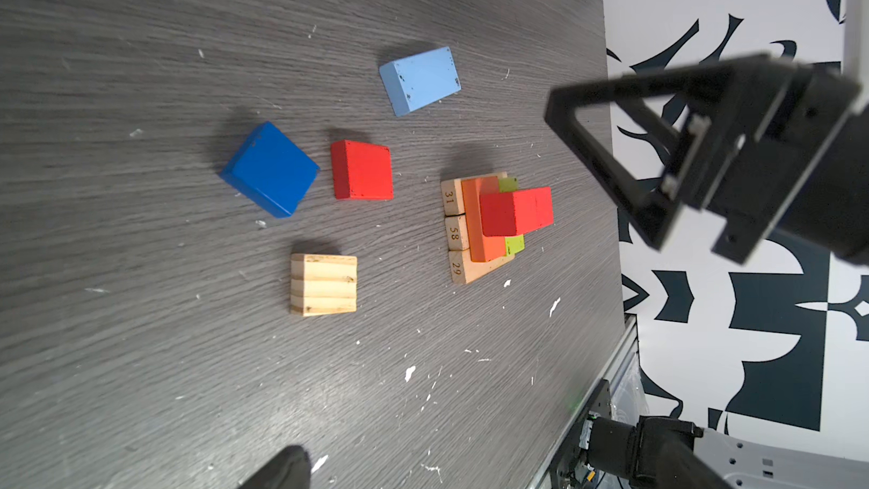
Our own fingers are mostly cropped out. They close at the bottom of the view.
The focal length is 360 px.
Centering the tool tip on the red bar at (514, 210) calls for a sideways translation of 3 cm to the right.
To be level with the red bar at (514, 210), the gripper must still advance 18 cm.
